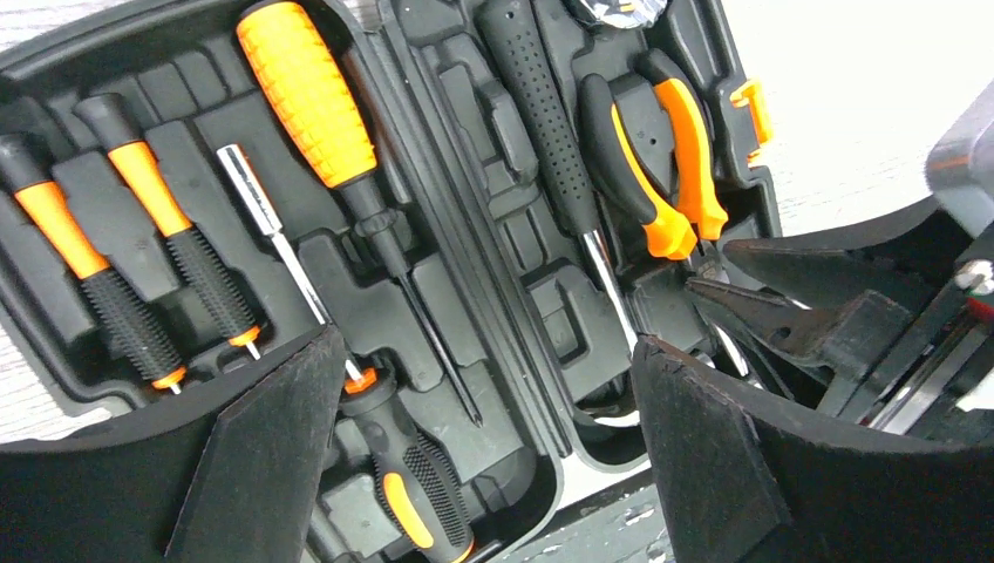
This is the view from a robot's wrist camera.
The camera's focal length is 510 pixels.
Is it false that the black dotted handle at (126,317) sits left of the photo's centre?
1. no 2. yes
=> 1
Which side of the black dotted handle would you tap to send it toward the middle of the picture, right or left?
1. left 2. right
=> 1
